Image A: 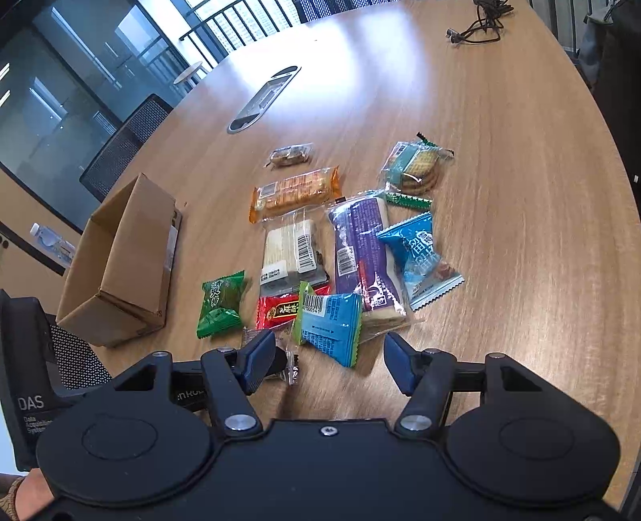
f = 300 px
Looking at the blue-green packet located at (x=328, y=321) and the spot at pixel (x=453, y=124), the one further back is the spot at pixel (x=453, y=124).
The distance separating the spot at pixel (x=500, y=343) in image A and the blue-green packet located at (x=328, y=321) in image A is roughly 12.3cm.
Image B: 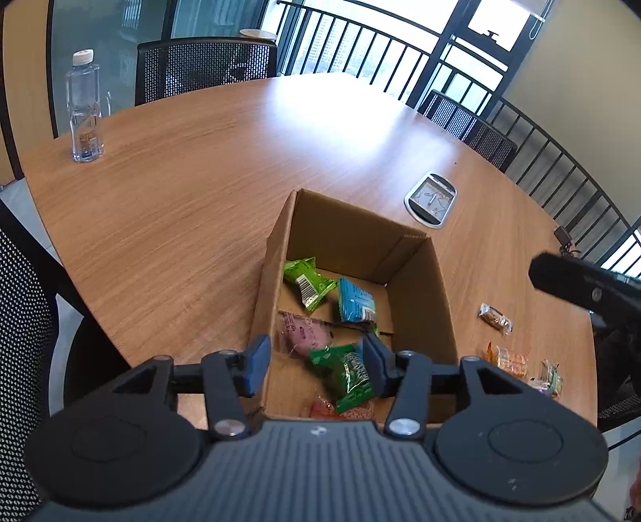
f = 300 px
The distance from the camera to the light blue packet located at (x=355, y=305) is 30.0cm.
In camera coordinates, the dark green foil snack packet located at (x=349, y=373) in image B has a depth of 23.9cm.
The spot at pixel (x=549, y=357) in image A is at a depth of 15.8cm.
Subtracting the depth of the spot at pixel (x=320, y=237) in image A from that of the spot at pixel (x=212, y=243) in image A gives 8.5cm.
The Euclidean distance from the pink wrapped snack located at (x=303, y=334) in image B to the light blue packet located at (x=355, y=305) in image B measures 6.5cm.
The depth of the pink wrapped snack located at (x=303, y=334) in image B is 26.7cm.
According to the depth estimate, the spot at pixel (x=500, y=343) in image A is 18.0cm from the camera.
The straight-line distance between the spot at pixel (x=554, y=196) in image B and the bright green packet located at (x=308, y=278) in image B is 195.1cm.
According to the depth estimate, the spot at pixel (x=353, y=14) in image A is 69.9cm from the camera.
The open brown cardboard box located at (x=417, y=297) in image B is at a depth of 30.2cm.
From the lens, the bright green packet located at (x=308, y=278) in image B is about 30.5cm away.
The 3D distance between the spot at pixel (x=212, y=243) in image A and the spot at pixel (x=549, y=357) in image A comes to 37.3cm.
